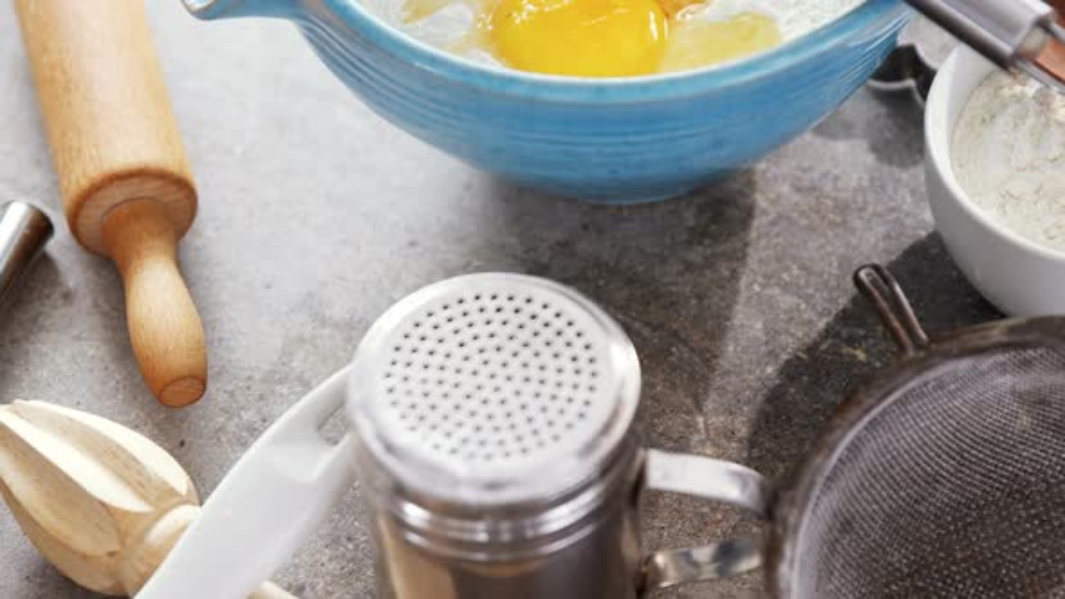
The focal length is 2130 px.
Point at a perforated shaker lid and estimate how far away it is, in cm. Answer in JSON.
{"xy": [493, 388], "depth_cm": 52.3}
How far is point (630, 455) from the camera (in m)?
0.525
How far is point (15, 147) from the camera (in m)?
0.758
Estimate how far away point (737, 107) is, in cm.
60.1
